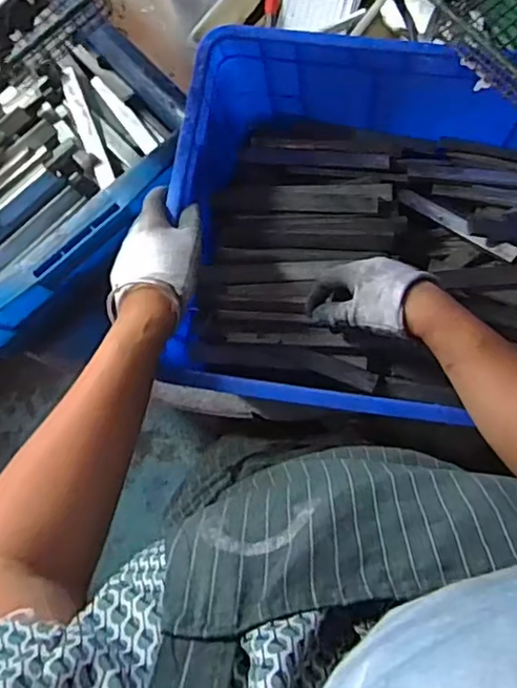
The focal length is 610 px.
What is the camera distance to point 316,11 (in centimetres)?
74.3

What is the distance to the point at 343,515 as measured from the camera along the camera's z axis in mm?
318

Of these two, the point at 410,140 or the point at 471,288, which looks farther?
the point at 410,140

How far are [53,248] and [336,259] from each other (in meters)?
0.284

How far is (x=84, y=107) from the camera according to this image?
72.4cm

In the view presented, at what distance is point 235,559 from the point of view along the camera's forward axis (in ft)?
0.999

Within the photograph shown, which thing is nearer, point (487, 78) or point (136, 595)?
point (136, 595)

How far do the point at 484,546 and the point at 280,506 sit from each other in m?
0.106

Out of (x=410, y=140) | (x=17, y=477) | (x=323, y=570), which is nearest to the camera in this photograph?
(x=323, y=570)

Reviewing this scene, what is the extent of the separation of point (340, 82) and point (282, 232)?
0.178 meters

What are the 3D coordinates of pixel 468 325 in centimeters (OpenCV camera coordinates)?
(16.9, -1.7, 47.6)

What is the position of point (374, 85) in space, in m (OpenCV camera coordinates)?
(0.127, -0.282, 0.613)

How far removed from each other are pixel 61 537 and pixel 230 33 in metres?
0.458

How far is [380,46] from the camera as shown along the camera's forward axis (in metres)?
0.534

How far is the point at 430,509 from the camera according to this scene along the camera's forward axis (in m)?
0.321

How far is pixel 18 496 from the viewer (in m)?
0.414

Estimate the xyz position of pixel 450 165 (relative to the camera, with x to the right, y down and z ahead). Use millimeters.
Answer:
(230, -214, 679)

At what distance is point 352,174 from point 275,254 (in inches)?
5.25

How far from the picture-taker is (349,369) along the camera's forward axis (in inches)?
24.00

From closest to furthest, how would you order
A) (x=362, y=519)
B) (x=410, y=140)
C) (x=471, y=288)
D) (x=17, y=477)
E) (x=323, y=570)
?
(x=323, y=570) → (x=362, y=519) → (x=17, y=477) → (x=471, y=288) → (x=410, y=140)

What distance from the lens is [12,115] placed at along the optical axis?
0.674 metres

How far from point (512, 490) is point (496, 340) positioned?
0.173 m

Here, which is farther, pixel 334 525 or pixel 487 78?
pixel 487 78
